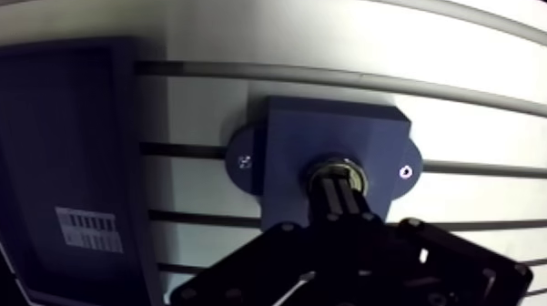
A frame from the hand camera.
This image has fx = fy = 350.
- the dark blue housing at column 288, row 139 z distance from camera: 6.9 inches
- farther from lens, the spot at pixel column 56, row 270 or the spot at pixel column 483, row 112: The spot at pixel column 56, row 270
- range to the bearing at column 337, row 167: 6.9 inches
